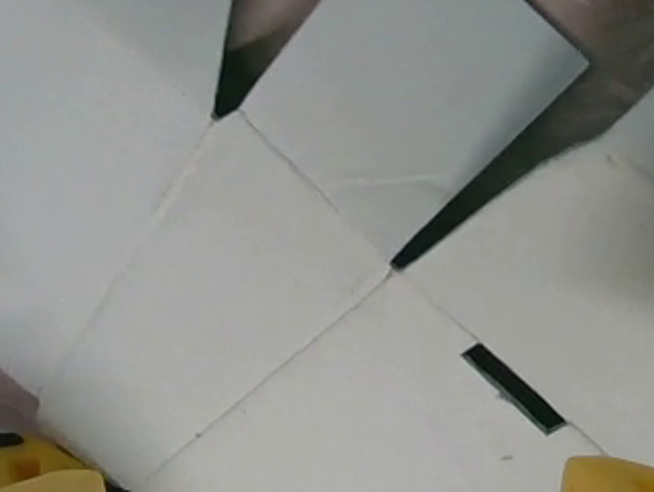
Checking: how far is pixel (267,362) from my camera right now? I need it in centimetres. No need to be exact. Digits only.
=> 18
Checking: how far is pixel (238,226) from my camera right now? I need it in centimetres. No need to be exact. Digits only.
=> 17
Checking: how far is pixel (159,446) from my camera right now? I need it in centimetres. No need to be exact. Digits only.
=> 22
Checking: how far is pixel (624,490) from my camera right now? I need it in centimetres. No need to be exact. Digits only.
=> 8
